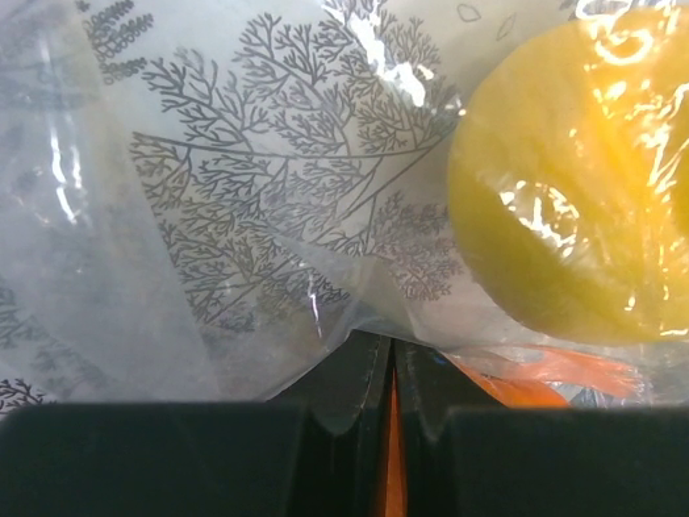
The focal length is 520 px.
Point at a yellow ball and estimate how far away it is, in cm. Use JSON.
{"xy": [639, 184], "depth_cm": 9.1}
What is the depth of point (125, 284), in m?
0.103
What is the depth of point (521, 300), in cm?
10.1
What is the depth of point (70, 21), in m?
0.076
